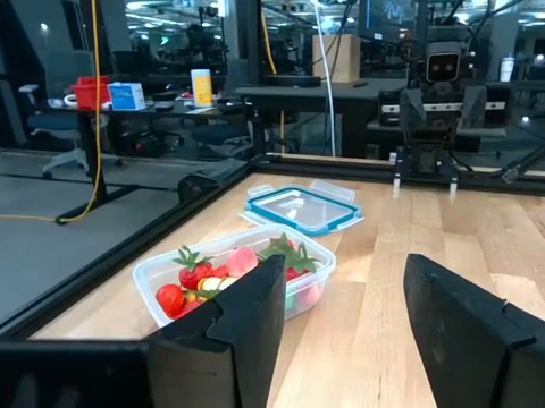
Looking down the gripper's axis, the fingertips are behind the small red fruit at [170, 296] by 0.176 m.
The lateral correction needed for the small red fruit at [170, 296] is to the left.
